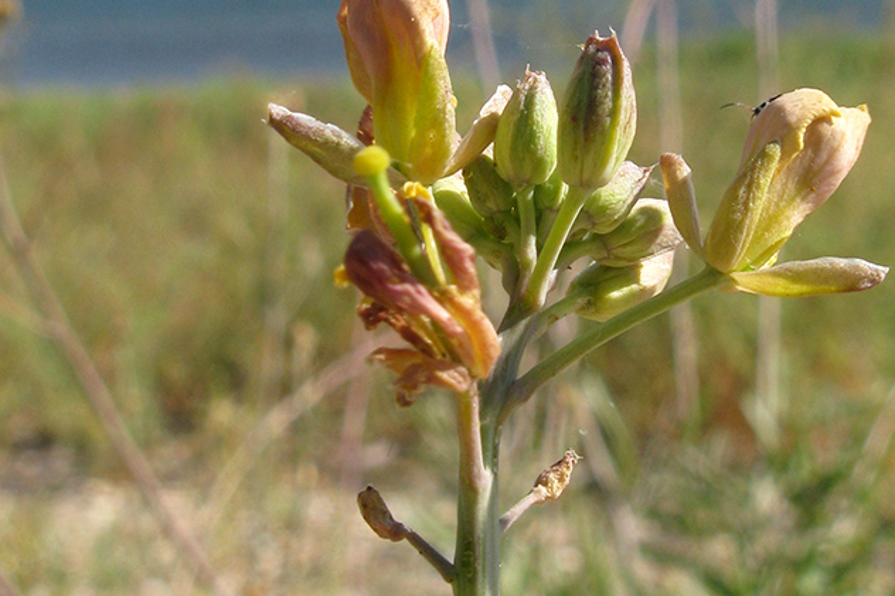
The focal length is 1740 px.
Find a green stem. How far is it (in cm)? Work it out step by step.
Location: (605, 334)
Endpoints: (503, 405), (715, 272)
Size in pixels = sqrt((715 - 503)**2 + (405 - 272)**2) = 250 px
Physical size ~ 1.5 cm
Depth = focal length * physical size / size in pixels = 1740 * 1.5 / 250 = 10.4 cm
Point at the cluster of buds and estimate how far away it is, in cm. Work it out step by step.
Location: (541, 190)
Endpoints: (269, 122), (881, 271)
Size in pixels = sqrt((881 - 269)**2 + (271 - 122)**2) = 630 px
Physical size ~ 3.9 cm
Depth = focal length * physical size / size in pixels = 1740 * 3.9 / 630 = 10.8 cm
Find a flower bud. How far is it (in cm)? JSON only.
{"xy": [402, 61], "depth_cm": 10.5}
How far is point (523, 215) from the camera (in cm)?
11.0
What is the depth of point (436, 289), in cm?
9.5
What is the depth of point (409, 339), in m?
0.096
